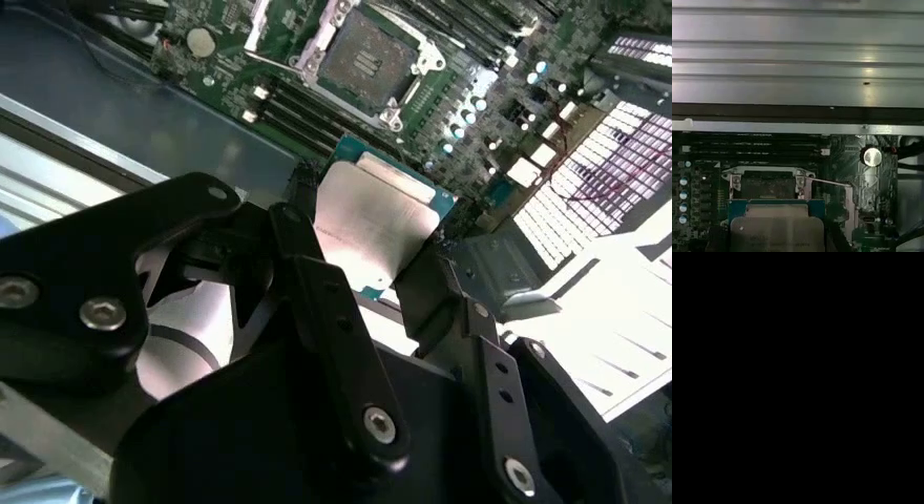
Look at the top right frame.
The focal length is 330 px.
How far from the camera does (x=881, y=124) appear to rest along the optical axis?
223mm

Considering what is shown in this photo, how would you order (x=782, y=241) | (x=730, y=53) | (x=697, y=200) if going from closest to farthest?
1. (x=782, y=241)
2. (x=697, y=200)
3. (x=730, y=53)

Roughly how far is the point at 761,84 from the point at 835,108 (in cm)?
18.2

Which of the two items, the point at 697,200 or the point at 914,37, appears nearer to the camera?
the point at 697,200

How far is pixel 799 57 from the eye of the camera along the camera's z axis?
1.276ft

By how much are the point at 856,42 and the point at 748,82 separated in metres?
0.136

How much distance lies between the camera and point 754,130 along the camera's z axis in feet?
0.700

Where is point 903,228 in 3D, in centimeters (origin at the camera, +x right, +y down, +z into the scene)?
(11.9, 11.6, 39.7)

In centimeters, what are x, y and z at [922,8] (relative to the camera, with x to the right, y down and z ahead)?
(14.6, -14.0, 40.5)

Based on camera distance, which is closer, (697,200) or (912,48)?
(697,200)

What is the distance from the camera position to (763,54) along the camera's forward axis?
0.383 metres

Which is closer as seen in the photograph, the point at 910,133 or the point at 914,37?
the point at 910,133

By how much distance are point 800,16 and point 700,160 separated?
0.202 m

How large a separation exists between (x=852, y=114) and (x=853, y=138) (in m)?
0.157

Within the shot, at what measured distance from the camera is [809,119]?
0.714 feet

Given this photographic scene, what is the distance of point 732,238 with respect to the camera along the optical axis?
148mm

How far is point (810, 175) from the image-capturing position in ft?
1.203

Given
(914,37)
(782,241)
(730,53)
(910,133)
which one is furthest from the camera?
(914,37)

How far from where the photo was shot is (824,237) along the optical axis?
0.507 feet

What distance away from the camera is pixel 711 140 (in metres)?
0.353

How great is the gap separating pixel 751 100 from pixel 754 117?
173 millimetres

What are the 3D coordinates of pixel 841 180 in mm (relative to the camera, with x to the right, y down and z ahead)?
(47, 59, 374)

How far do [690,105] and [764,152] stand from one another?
0.535 ft
